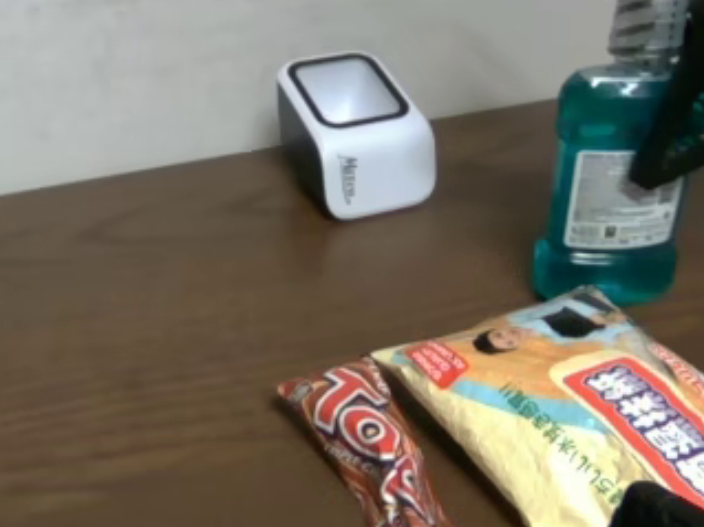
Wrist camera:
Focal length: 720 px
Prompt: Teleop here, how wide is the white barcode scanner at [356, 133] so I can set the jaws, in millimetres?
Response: 106 mm

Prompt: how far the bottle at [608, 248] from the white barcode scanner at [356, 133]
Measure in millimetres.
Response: 181 mm

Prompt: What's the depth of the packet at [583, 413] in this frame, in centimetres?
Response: 28.2 cm

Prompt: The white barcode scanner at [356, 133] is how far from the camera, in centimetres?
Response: 49.5 cm

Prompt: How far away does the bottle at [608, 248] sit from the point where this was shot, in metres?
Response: 0.394 m

